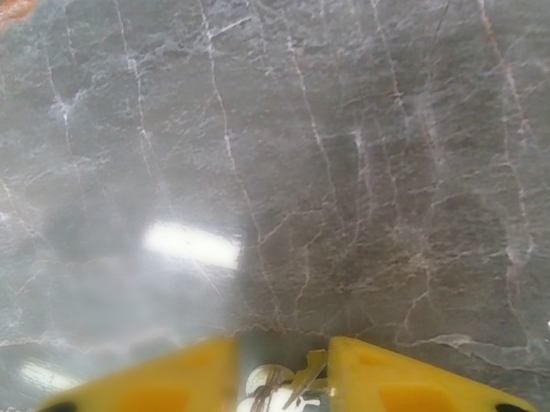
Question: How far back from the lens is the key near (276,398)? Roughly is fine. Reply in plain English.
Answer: I'd estimate 10 cm.

